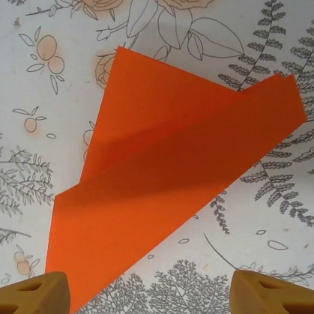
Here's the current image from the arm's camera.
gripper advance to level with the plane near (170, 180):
4 centimeters
